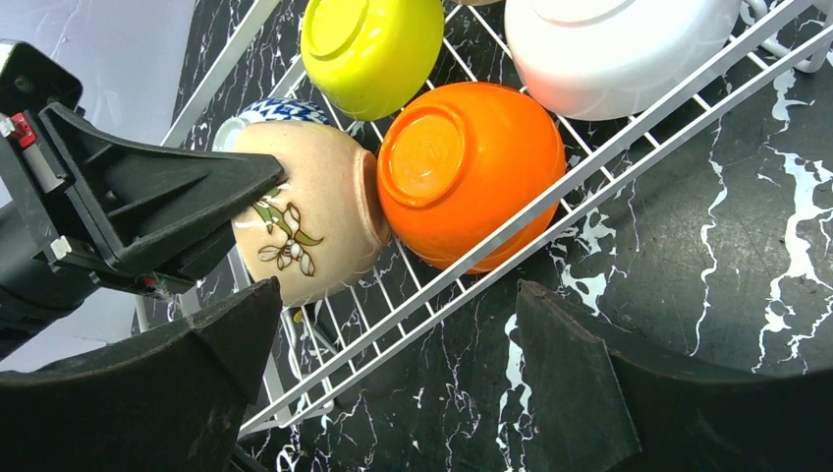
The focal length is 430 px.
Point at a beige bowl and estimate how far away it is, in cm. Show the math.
Location: (310, 222)
Opposite edges: (240, 212), (375, 181)
Size in the image = √((375 - 240)² + (212 - 181)²) = 139 px
Actual size ≈ 7.4 cm
Depth = focal length · actual size / size in the image = 430 · 7.4 / 139 = 22.9 cm
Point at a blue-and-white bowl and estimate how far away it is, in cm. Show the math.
Location: (275, 110)
Opposite edges: (216, 132), (318, 105)
Size in the image = √((318 - 216)² + (132 - 105)²) = 106 px
Actual size ≈ 8.4 cm
Depth = focal length · actual size / size in the image = 430 · 8.4 / 106 = 34.1 cm
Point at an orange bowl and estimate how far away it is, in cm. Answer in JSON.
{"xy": [461, 166], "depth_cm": 21.2}
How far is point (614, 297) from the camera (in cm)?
25.4
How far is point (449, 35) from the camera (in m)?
0.345
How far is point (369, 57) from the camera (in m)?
0.274
